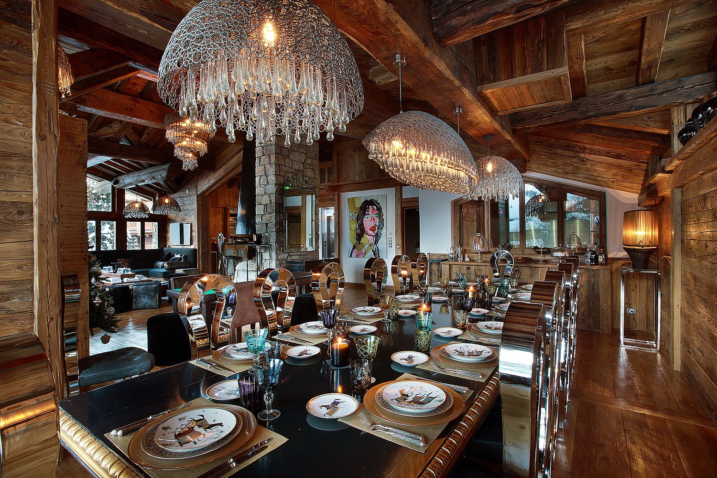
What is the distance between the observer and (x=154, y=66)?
418cm

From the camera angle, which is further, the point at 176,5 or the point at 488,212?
the point at 488,212

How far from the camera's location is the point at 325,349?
1742mm

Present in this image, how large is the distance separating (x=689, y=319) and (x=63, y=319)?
4.52 metres

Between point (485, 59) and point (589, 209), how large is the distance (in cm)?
343

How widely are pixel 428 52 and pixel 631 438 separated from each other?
8.99 ft

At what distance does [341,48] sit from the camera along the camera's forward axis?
1.64 meters

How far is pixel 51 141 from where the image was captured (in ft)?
5.99

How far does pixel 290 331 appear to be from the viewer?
2.05 meters

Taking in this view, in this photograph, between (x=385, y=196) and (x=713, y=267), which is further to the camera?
(x=385, y=196)

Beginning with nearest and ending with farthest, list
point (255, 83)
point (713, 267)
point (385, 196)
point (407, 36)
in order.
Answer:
point (255, 83), point (407, 36), point (713, 267), point (385, 196)

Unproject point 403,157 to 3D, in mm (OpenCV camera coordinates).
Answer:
(330, -601, 2658)

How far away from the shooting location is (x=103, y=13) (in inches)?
98.6

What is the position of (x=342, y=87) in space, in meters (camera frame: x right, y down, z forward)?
(-0.08, -0.80, 1.92)

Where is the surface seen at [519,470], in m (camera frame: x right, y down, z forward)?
(0.31, 0.44, 0.69)

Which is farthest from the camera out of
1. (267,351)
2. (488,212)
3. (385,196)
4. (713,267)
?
(385,196)

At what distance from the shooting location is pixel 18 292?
68.5 inches

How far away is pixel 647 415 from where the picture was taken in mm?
2545

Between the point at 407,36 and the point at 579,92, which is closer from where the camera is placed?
the point at 407,36

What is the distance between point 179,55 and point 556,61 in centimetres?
251

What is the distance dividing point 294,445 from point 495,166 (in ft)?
12.0

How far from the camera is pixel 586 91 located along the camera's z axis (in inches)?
146

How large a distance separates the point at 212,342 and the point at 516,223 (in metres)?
5.36
